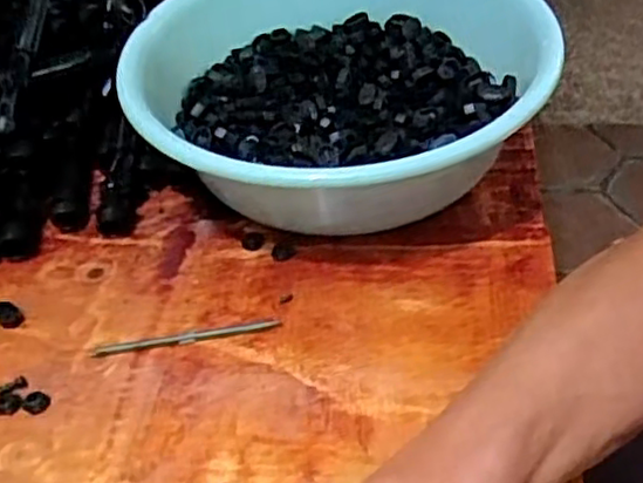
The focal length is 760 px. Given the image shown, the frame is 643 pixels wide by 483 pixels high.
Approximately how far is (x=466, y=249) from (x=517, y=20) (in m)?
0.184

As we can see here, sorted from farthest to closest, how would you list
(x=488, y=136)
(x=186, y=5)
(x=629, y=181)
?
(x=629, y=181) > (x=186, y=5) > (x=488, y=136)

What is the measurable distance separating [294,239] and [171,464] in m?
0.174

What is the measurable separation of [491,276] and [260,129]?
201 millimetres

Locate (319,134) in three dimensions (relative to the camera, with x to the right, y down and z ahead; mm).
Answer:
(-2, -80, 570)

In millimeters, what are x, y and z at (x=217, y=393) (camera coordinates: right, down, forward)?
(-60, 88, 445)

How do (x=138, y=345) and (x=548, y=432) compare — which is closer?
(x=548, y=432)

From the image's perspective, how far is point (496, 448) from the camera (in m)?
0.342

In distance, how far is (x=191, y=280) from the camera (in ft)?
1.689

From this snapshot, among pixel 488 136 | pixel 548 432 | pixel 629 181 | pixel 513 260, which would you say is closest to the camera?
pixel 548 432

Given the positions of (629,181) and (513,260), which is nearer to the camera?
(513,260)

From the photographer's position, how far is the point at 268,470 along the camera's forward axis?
408mm

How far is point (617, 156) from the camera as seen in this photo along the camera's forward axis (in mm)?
1491

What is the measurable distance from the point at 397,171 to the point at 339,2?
0.859 feet

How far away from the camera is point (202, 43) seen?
1.999ft

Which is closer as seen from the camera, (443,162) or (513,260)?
(443,162)

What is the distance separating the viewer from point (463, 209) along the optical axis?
0.539m

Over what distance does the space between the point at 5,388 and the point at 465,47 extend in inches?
16.43

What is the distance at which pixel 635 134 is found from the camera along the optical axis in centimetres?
156.3

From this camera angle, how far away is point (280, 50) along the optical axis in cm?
63.6

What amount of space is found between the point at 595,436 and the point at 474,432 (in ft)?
0.204

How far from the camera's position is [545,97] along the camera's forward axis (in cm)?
47.4

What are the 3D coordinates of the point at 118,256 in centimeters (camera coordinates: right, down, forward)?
(-14.0, 1.0, 53.9)
